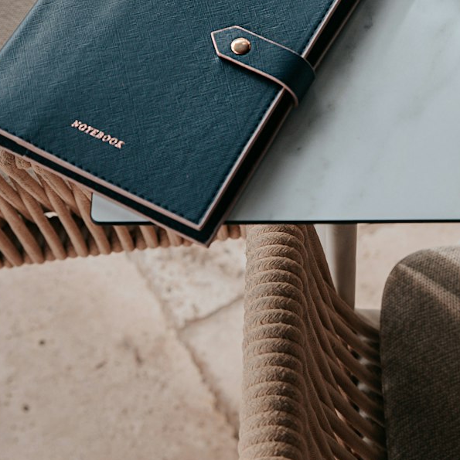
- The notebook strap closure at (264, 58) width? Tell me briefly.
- Roughly 2.2 cm.
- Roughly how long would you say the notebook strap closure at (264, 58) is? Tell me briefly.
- It comes to about 6.8 cm.
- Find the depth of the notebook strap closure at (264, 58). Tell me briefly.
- 93.8 cm.
